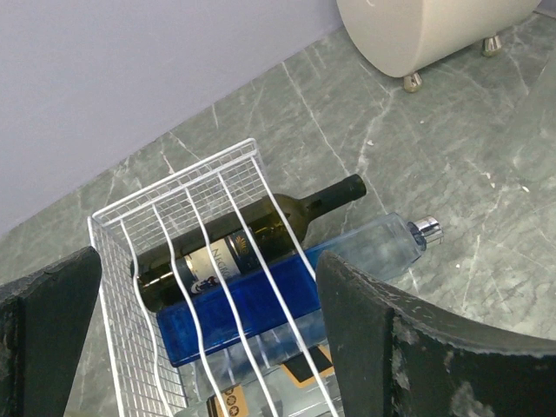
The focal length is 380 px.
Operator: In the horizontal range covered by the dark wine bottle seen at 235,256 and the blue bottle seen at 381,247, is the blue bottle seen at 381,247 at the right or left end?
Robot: right
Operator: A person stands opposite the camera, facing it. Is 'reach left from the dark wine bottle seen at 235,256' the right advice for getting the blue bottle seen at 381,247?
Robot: yes
